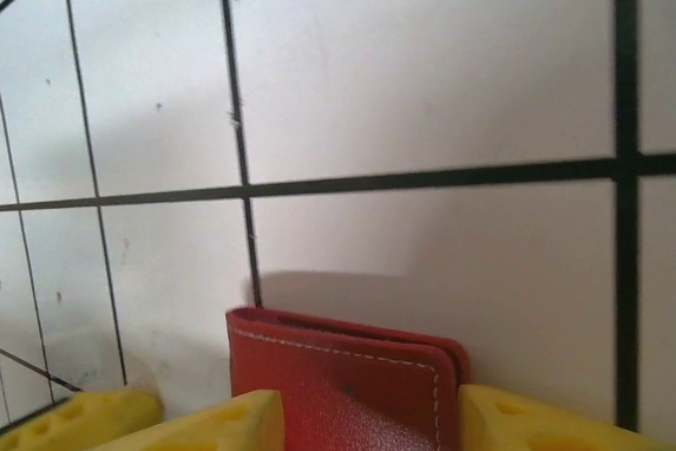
what is distance of the wallet @ x=371, y=393 to the camera
1: 101 mm 2: 56 mm 3: 333 mm 4: 183 mm
1
